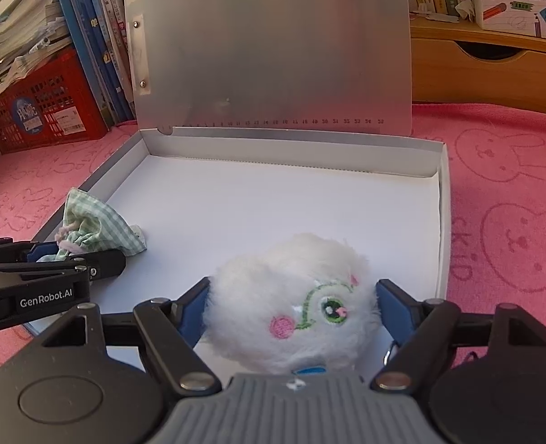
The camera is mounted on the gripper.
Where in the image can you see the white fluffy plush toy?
(296, 304)
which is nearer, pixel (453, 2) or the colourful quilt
not in this picture
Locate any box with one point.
(256, 187)
